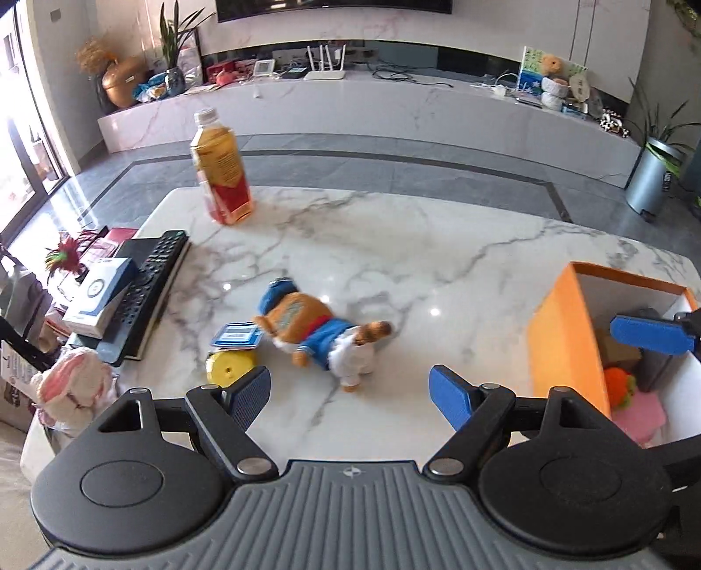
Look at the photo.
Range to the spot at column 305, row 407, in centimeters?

29.4 centimeters

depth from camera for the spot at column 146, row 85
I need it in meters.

1.391 meters

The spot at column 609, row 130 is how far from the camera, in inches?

45.5 inches

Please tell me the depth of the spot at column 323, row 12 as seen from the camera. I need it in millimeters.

1187 millimeters

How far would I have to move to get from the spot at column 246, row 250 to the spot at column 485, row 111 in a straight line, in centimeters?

139.9 centimeters

